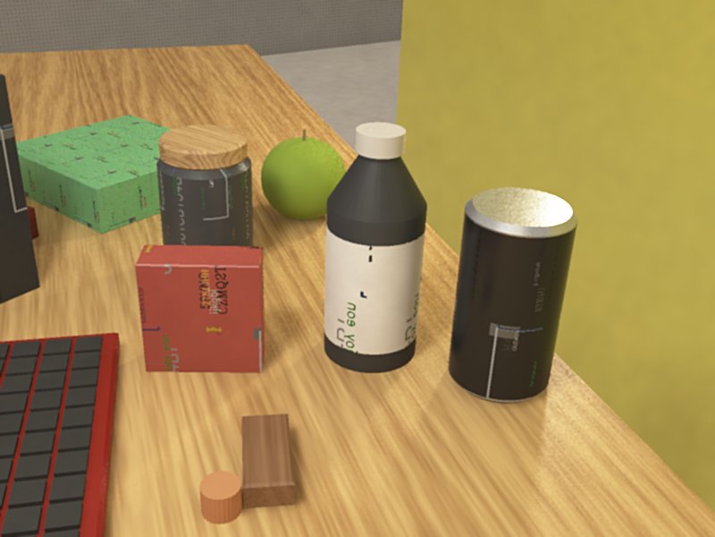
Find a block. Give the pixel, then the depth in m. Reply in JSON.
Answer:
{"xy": [267, 461], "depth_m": 0.425}

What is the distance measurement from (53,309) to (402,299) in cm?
26.2

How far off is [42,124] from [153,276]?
0.560 metres

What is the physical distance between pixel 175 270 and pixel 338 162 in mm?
266

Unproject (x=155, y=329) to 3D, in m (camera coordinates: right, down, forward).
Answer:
(-0.127, 0.038, 0.506)

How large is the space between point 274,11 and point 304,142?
3.668 metres

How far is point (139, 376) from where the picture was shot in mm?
516

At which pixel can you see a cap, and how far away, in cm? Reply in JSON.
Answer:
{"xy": [221, 497], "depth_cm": 40.1}

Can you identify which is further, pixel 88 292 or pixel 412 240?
pixel 88 292

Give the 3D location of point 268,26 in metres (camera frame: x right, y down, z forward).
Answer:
(-0.461, -1.253, 4.167)

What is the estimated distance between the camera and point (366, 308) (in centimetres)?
50.6

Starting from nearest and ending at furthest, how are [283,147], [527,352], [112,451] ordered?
[112,451], [527,352], [283,147]

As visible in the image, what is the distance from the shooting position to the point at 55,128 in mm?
947

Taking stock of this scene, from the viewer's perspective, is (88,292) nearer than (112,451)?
No

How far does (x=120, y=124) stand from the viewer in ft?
2.730

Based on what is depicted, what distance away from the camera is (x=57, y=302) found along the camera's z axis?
0.595 metres

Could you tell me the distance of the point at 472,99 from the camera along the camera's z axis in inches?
48.98

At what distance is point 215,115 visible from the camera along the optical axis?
40.01 inches

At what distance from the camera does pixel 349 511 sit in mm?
418
